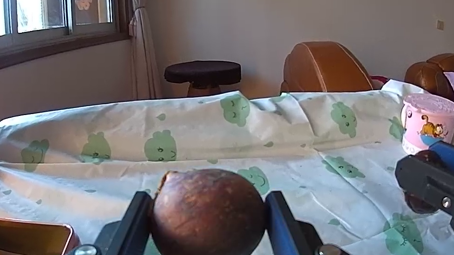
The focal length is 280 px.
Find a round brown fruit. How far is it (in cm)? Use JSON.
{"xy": [207, 221], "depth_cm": 9.5}
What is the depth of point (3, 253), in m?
0.19
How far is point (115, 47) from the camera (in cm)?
206.1
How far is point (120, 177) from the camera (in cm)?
33.6
